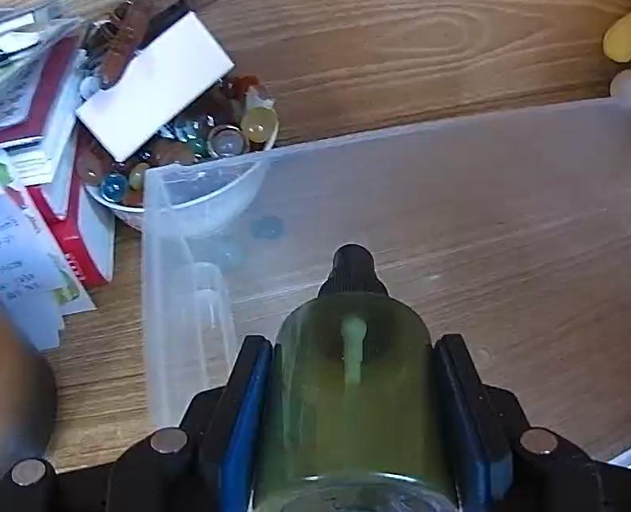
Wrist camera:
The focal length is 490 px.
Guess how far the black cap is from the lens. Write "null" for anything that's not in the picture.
about 14.3 centimeters

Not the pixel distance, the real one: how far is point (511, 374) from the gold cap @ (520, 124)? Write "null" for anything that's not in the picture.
null

